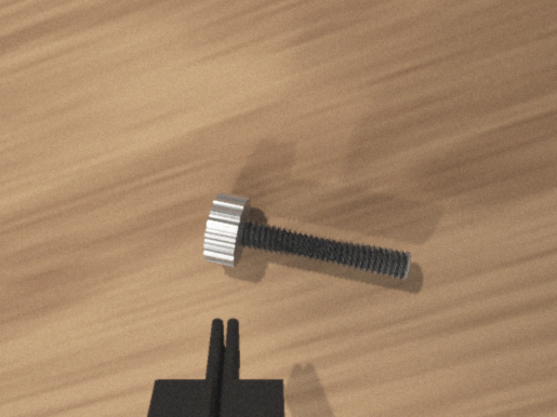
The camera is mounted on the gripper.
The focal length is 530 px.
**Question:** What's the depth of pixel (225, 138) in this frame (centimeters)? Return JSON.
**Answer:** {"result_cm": 19.0}

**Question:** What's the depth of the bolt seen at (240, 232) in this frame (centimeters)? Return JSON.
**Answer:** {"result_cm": 17.4}

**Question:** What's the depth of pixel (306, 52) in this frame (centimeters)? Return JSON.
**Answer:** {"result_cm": 18.6}

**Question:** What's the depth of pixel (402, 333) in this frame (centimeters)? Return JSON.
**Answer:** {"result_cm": 18.7}

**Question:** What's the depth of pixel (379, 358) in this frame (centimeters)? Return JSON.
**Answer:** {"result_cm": 18.8}

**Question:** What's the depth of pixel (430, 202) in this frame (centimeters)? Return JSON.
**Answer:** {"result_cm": 18.4}

